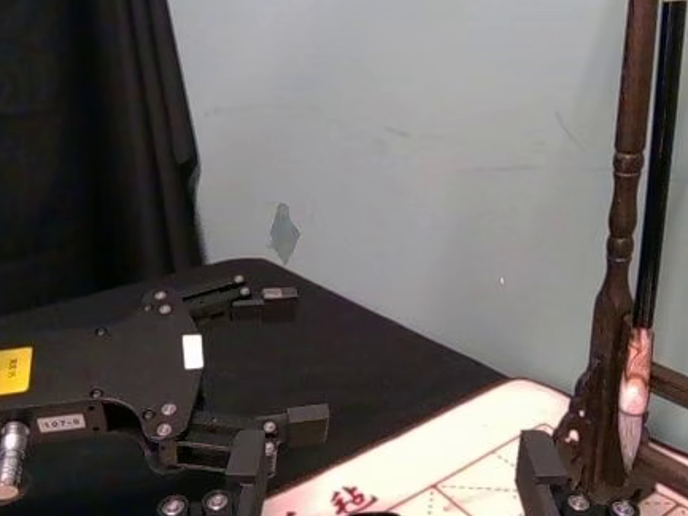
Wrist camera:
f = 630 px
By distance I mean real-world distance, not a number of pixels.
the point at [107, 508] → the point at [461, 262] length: 32.4 cm.
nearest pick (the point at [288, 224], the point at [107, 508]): The point at [107, 508].
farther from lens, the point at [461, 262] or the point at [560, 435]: The point at [461, 262].
